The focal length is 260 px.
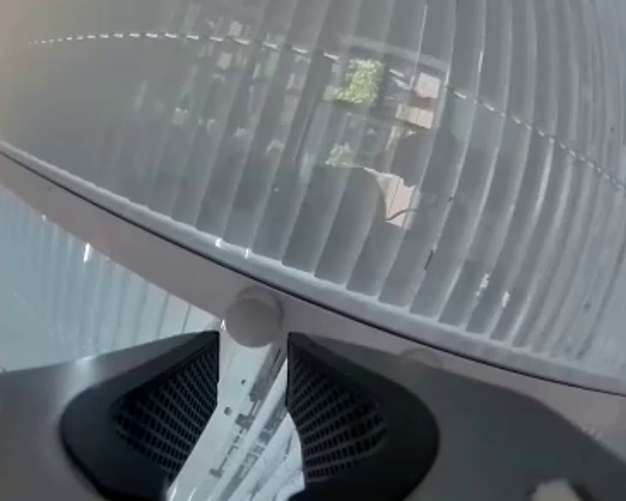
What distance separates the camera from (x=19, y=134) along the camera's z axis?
12.9 cm

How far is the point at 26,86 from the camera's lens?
0.12 m

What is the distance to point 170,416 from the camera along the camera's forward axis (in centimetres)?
6.7

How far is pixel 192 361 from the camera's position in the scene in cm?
8.1

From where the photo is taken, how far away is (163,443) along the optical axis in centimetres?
6.3

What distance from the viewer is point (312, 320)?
4.83 inches

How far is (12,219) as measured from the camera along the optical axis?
0.17 metres

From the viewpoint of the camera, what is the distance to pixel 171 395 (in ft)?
0.22

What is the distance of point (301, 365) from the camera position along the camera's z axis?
0.307 ft

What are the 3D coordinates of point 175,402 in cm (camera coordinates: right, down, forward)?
(-4.2, 5.1, 7.0)

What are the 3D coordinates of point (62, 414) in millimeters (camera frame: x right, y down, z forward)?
(-49, 37, 34)

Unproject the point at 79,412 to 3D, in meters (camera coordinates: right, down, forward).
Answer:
(-0.046, 0.037, 0.037)
